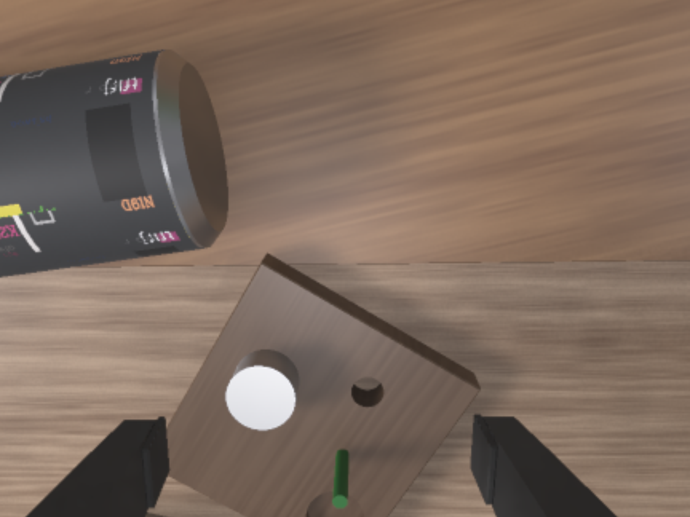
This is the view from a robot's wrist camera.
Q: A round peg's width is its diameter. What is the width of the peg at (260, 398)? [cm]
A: 2 cm
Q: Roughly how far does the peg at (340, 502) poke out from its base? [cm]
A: 3 cm
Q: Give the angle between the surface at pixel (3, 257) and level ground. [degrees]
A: 46 deg
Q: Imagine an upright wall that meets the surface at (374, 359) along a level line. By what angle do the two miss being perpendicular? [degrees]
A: 0 deg
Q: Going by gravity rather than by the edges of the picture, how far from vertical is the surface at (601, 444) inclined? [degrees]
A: 90 deg
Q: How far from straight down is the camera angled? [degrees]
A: 13 deg
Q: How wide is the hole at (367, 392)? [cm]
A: 1 cm
